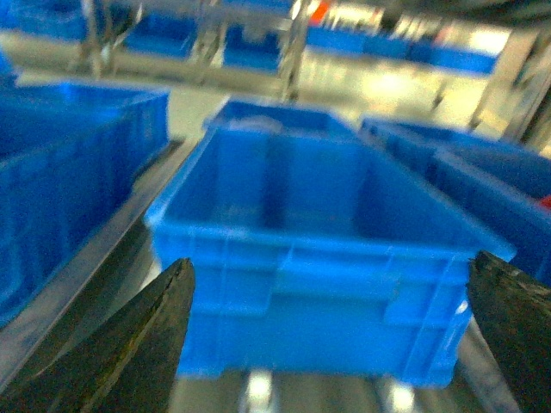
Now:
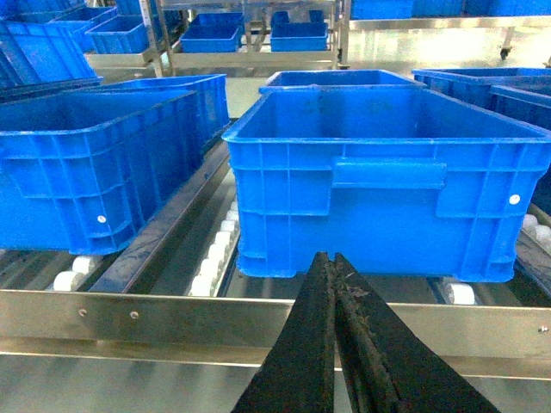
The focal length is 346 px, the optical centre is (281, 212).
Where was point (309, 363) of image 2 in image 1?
on the gripper
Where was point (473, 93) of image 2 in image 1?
[417, 156]
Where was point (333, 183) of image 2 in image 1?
[275, 288]
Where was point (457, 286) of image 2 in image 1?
[398, 390]
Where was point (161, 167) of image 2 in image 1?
[74, 209]
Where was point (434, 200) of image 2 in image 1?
[382, 307]
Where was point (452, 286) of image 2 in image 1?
[392, 389]
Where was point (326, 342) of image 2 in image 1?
on the gripper
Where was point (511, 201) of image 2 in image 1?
[459, 310]
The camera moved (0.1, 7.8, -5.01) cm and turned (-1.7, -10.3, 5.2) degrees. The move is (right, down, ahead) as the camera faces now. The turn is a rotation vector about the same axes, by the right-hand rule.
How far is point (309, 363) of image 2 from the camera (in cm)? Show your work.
Same point in image 1: it moves with the camera, so can't triangulate
Estimated depth: about 6.1 cm
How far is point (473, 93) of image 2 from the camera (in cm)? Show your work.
Same point in image 1: (417, 156)
Lens distortion: small
With the camera's turn undone = (417, 156) rotated by (1.7, 10.3, -5.2) degrees = (489, 123)
Disparity in y = 123 - 93 = 30 px
Pixels from centre = 123 - 212 = -89 px
Depth = (focal length * move down - pixels from centre * move ahead) / disparity = (346 * 7.8 - (-89) * (-5.01)) / 30 = (2698.8 - 445.89) / 30 = 2252.91 / 30 = 75.1 cm
